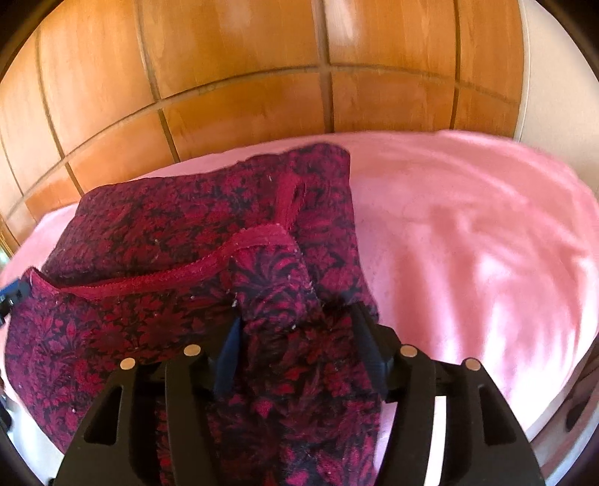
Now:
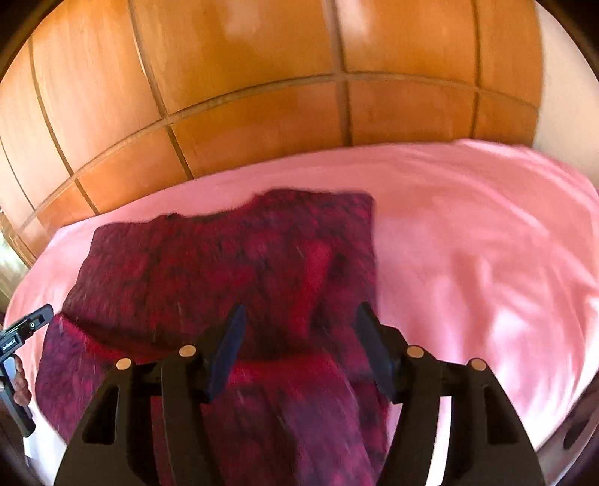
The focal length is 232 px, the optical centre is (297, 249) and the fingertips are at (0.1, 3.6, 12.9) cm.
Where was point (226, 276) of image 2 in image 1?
[203, 211]
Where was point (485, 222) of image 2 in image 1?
[463, 188]
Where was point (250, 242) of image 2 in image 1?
[227, 180]
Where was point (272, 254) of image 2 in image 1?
[247, 188]
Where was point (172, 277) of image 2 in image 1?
[152, 217]
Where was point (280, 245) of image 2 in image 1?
[256, 179]
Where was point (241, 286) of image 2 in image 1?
[216, 217]
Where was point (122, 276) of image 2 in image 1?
[104, 224]
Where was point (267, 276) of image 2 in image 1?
[242, 207]
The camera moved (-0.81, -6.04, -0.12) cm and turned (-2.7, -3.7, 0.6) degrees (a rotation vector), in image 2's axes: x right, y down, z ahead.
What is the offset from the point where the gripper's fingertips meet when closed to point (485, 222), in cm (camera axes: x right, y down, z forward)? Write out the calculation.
Match in image 1: (463, 188)
Lens distortion: too large to triangulate
Depth by eye ~ 22.4 cm
Right of the camera ~ 24.1 cm
Down from the camera ~ -3.5 cm
From the fingertips = (right, down, depth) - fingertips = (24.1, -3.5, 22.4) - (0.1, 3.6, 12.9) = (24.0, -7.1, 9.5) cm
Is that point where the fingertips would close? no
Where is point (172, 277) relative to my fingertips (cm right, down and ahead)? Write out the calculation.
Match in image 1: (152, 217)
Lens distortion: too large to triangulate
Depth by eye ~ 17.8 cm
Right of the camera ~ -10.8 cm
Down from the camera ~ 2.4 cm
From the fingertips = (right, down, depth) - fingertips = (-10.8, 2.4, 17.8) - (0.1, 3.6, 12.9) = (-10.9, -1.2, 4.9) cm
Is that point where the fingertips would close? no
